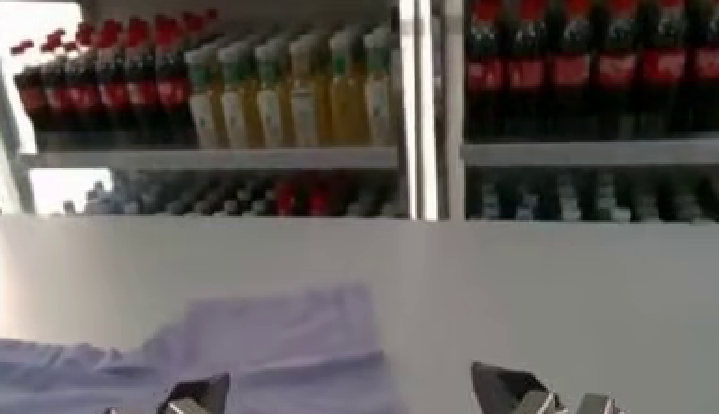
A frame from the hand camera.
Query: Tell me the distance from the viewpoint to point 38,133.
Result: roughly 1.37 m
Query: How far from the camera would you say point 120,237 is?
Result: roughly 0.67 m
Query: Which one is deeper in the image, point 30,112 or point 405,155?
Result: point 30,112
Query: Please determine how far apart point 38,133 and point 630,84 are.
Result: roughly 1.21 m
